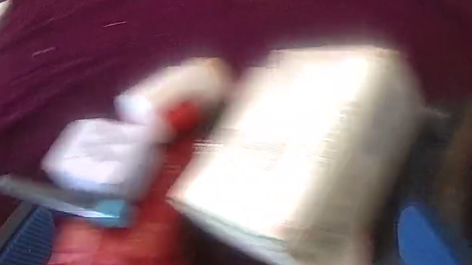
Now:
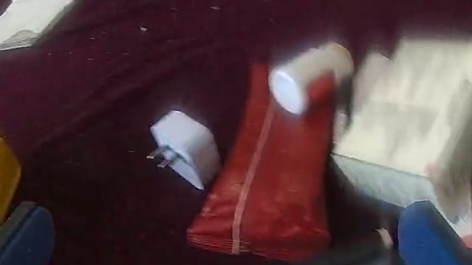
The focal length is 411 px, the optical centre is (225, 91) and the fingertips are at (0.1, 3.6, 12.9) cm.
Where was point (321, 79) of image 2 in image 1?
[180, 103]
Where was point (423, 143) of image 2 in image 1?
[275, 193]
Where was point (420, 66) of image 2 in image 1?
[289, 85]
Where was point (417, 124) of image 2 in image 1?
[266, 166]
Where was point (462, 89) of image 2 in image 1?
[341, 114]
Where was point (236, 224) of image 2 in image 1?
out of view
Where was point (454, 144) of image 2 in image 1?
[322, 190]
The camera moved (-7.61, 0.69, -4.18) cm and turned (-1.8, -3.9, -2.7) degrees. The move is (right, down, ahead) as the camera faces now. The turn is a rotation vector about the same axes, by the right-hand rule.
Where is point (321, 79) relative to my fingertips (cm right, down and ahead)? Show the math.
Same point in image 1: (180, 103)
Lens distortion: small
With the camera's turn undone = (180, 103) rotated by (1.8, 3.9, 2.7) degrees = (208, 89)
Parallax in x = 208 − 321 = -113 px
Pixels from centre = 208 − 225 = -17 px
Depth = (focal length × move right − pixels from centre × move ahead) ÷ parallax = (411 × (-7.61) − (-17) × (-4.18)) ÷ (-113) = (-3127.71 − 71.06) ÷ (-113) = -3198.77 ÷ (-113) = 28.3 cm
Right of the camera = (x − centre x) × depth ÷ focal length = (321 − 225) × 28.3 ÷ 411 = 6.6 cm
Down from the camera = (y − centre y) × depth ÷ focal length = (79 − 91) × 28.3 ÷ 411 = -0.8 cm
From the fingertips = (right, down, depth) − fingertips = (6.6, -0.8, 28.3) − (0.1, 3.6, 12.9) = (6.5, -4.4, 15.4) cm
Would the fingertips close on that exact spot? no
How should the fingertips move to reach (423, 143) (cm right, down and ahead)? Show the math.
Same point in image 1: (275, 193)
Lens distortion: too large to triangulate
Estimated depth ≈ 20.0 cm
Right of the camera ≈ 10.6 cm
Down from the camera ≈ 2.8 cm
From the fingertips = (right, down, depth) − fingertips = (10.6, 2.8, 20.0) − (0.1, 3.6, 12.9) = (10.5, -0.8, 7.1) cm
Would the fingertips close on that exact spot? no
